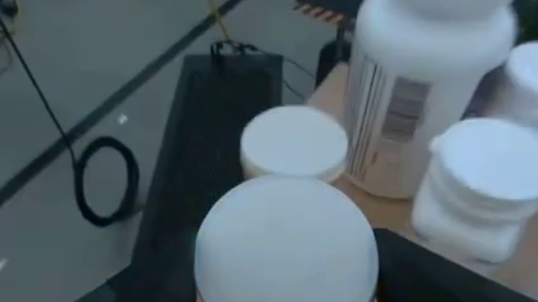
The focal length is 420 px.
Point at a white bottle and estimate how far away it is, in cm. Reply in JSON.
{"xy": [437, 18], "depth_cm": 15.6}
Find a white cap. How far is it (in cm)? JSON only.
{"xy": [285, 242], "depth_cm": 10.0}
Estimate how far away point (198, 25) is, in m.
2.125
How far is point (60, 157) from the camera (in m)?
1.617
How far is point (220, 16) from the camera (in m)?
2.156
